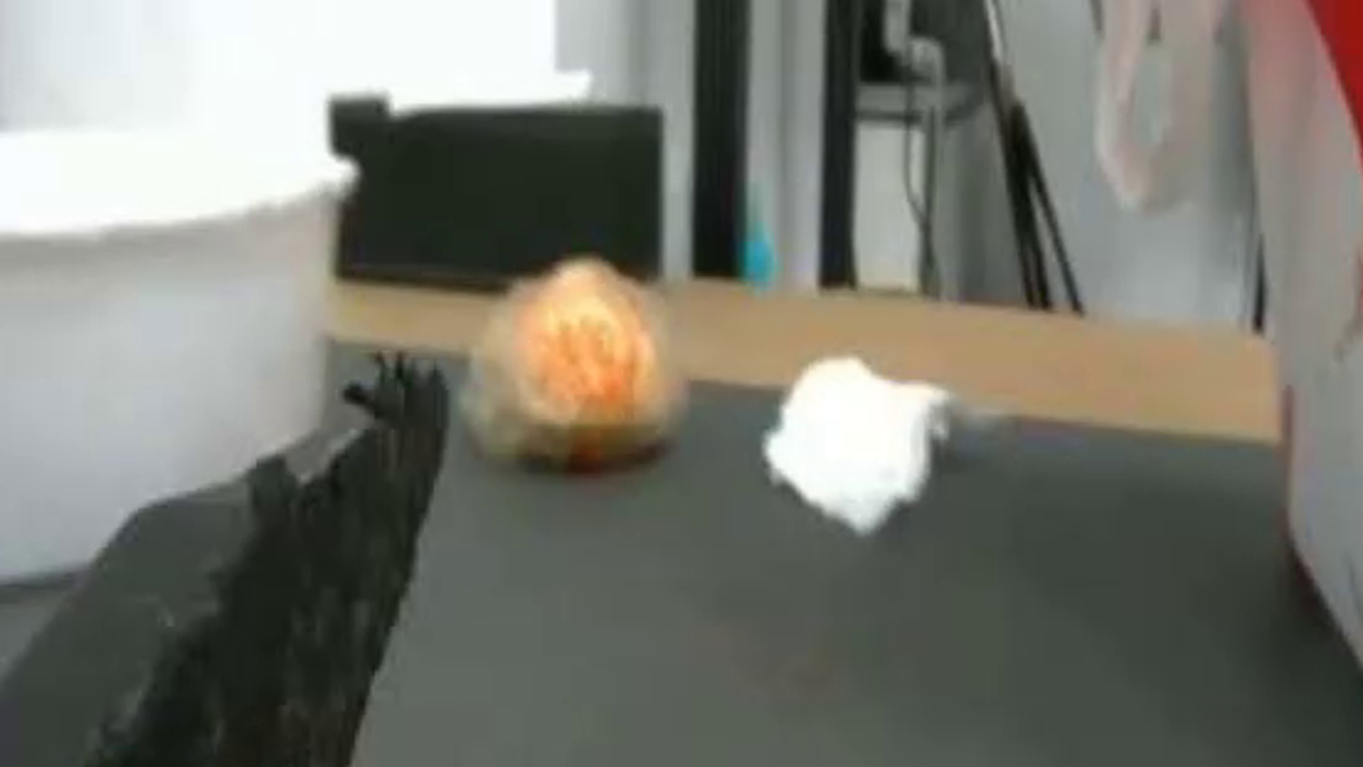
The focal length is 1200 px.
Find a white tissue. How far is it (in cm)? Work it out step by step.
Location: (851, 437)
Edges: (779, 419), (928, 469)
Apparent size = sqrt((928 - 779)**2 + (469 - 419)**2) = 157 px
Physical size ~ 6.8 cm
Distance from the camera = focal length * physical size / apparent size = 1200 * 6.8 / 157 = 52.0 cm
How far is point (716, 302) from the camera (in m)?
0.83
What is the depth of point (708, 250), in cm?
106.3
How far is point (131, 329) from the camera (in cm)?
37.5
